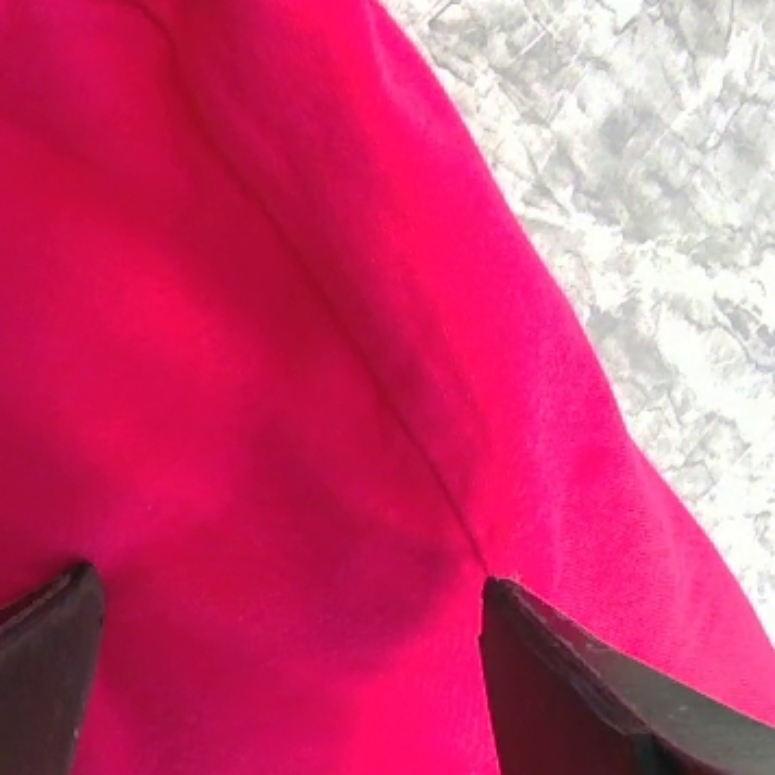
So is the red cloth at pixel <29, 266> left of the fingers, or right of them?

Left.

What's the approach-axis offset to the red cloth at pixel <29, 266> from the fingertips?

2.4 cm.

